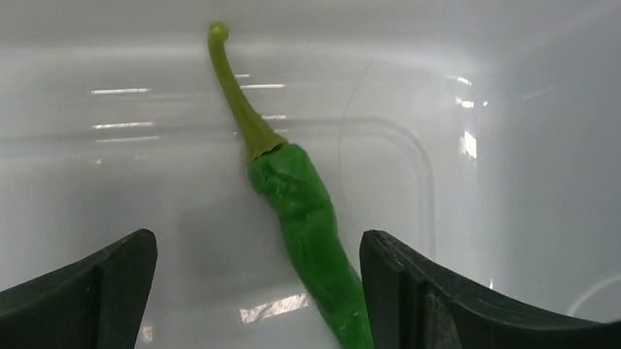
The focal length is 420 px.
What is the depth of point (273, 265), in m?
0.17
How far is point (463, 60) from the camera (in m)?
0.17
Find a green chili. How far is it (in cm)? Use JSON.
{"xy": [305, 215], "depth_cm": 15.4}
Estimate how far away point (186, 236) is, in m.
0.17
